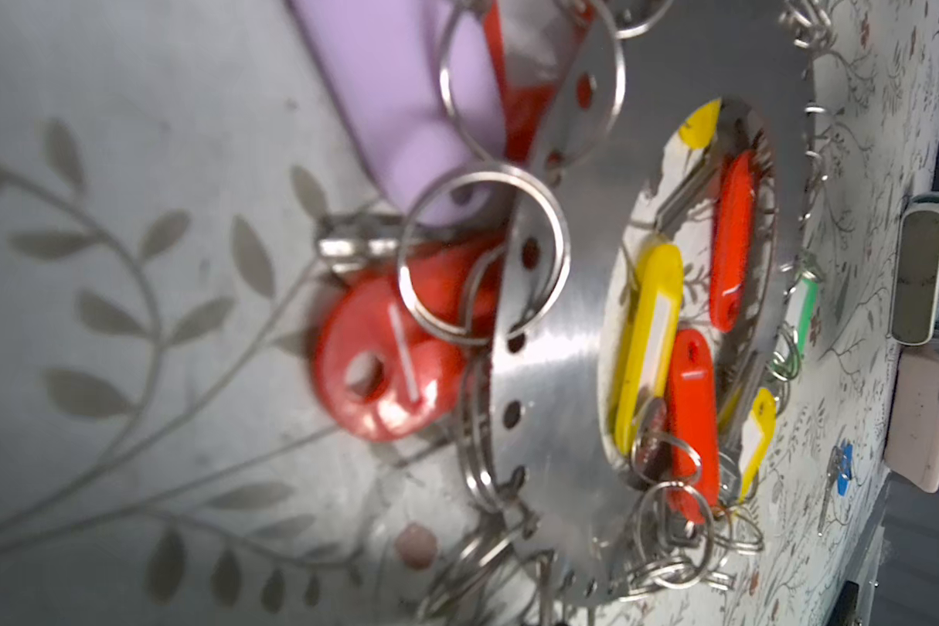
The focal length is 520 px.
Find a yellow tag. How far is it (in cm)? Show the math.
Position in the image: (661, 269)
Edges: (625, 456), (668, 243)
Size in pixels = √((668 − 625)² + (456 − 243)²) = 217 px
Real size ≈ 4.7 cm
Distance = focal length × real size ÷ size in pixels = 520 × 4.7 ÷ 217 = 11.3 cm
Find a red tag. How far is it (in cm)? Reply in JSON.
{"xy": [389, 372], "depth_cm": 7.0}
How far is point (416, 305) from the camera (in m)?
0.07
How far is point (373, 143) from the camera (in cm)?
6.6
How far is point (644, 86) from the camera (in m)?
0.08
